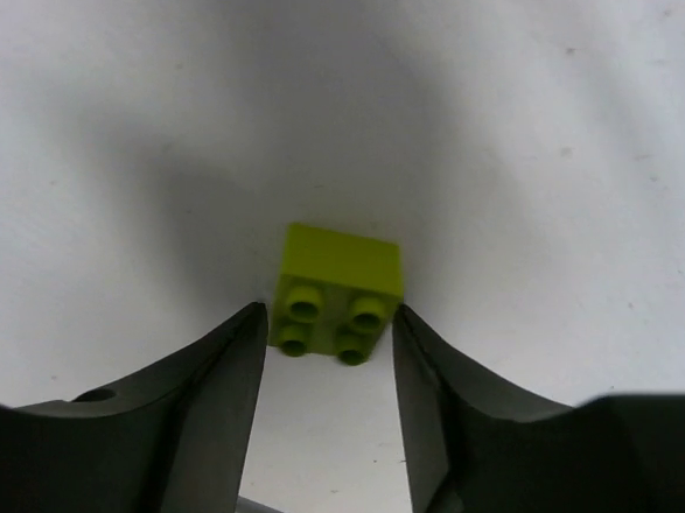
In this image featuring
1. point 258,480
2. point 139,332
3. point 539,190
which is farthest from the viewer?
point 258,480

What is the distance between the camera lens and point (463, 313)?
0.478ft

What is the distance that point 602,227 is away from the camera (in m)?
0.120

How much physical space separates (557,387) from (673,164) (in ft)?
0.328

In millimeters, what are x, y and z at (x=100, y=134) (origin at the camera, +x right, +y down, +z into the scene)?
(-56, -28, 106)

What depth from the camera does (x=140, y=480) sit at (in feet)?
0.196

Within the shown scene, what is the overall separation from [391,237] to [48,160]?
0.288ft

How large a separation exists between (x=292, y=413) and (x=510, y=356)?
94mm

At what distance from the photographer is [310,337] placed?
13.0 cm

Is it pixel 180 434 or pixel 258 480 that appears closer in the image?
pixel 180 434

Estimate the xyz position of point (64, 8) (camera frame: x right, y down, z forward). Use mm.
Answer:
(-53, -47, 88)

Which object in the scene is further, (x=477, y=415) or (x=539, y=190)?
(x=539, y=190)

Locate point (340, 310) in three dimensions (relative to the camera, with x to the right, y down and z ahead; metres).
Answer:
(-0.001, 0.014, 0.121)

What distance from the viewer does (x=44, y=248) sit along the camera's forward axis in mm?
132

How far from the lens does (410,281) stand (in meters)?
0.137

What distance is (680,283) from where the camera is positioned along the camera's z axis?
13.4cm

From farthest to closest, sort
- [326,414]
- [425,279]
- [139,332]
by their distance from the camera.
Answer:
[326,414]
[139,332]
[425,279]

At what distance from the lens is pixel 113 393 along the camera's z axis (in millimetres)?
75

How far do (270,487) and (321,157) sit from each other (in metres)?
0.217

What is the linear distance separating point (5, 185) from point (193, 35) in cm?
6.8

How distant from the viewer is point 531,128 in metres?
0.102

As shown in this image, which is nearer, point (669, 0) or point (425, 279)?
point (669, 0)
